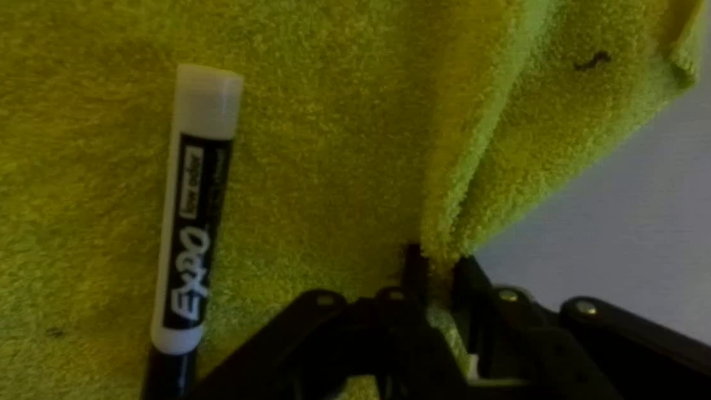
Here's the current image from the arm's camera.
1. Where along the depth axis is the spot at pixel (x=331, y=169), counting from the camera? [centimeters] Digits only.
15.2
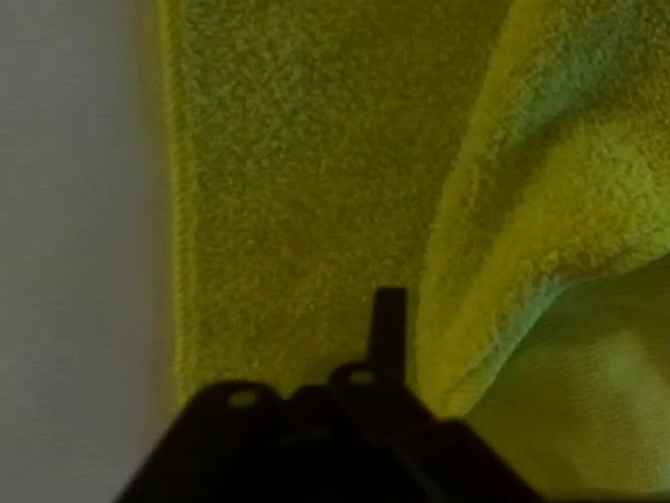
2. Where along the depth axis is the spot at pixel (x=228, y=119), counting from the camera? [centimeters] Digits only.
18.8
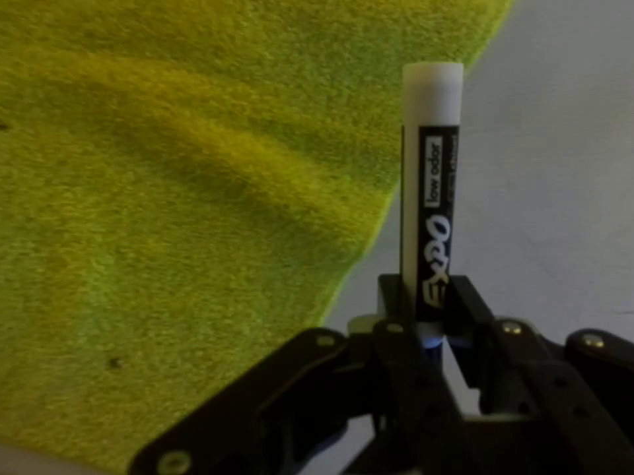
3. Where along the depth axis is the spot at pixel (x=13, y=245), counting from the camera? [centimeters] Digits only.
21.1
